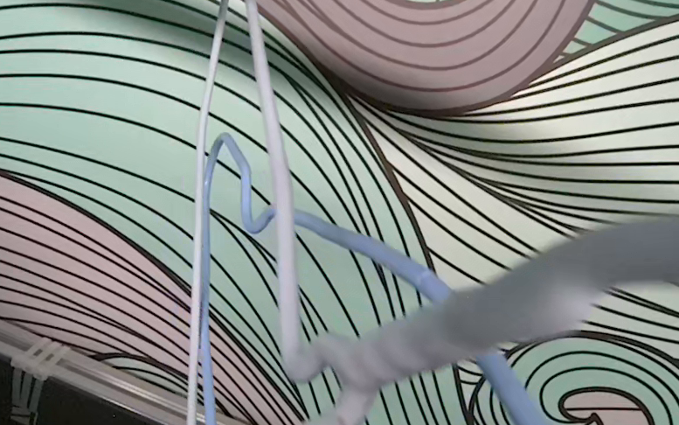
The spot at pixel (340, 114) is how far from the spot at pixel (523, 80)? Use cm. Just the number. 9.8
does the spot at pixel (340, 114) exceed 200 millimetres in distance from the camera yes
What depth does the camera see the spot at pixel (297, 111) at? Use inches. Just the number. 13.3
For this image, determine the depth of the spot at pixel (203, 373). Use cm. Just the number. 37.9
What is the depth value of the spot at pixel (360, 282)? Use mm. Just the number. 361
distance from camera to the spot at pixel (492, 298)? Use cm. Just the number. 8.3
